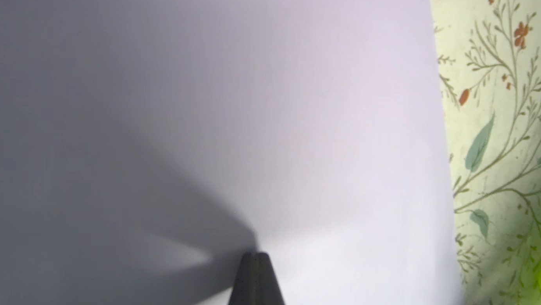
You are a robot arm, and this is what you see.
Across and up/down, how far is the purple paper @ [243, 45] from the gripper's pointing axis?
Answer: 0.3 cm left, 6.9 cm up
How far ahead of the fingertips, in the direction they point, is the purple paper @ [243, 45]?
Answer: about 2.3 cm
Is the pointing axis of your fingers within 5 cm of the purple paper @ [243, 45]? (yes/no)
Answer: no
